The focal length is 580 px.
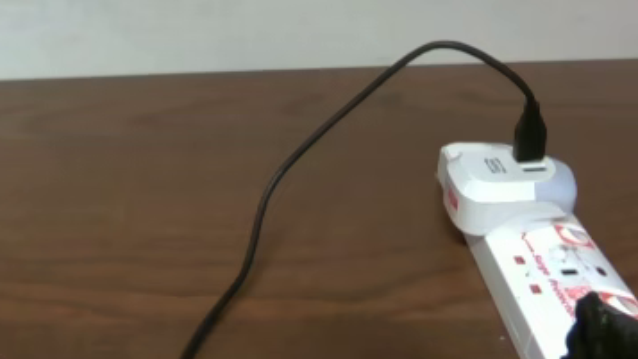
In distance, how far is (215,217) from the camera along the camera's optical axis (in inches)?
15.79

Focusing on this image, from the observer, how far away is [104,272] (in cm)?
35.1

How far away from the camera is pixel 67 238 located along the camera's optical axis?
37.9cm

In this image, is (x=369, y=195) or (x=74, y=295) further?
(x=369, y=195)

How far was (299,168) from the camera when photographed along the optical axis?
1.491ft

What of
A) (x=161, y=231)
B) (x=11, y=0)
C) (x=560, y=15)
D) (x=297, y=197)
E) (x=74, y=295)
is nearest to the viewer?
(x=74, y=295)

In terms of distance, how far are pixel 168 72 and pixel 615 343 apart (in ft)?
1.901

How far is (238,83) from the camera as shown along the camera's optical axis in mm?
593

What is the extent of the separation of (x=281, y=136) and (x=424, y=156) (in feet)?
0.393

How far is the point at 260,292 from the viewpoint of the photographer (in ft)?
1.122

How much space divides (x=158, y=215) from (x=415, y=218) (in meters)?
0.178

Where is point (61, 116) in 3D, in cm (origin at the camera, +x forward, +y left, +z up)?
(52.5, 24.4, 5.9)

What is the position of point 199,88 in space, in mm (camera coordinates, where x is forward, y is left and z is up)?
(579, 123, 93)

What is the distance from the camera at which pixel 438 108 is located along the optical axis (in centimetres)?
54.6

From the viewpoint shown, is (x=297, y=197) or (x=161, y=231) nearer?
(x=161, y=231)

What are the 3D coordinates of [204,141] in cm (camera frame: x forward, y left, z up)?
(48.8, 9.8, 3.2)

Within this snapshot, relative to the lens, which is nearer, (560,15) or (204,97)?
(204,97)

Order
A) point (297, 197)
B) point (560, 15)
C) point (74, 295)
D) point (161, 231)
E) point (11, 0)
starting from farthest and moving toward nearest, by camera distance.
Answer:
point (560, 15), point (11, 0), point (297, 197), point (161, 231), point (74, 295)

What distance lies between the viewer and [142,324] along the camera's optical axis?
12.50 inches

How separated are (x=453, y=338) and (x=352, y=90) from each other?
31.3cm

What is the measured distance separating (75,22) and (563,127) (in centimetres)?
47.5

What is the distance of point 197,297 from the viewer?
0.336 m

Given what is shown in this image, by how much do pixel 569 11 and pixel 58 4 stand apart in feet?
1.703
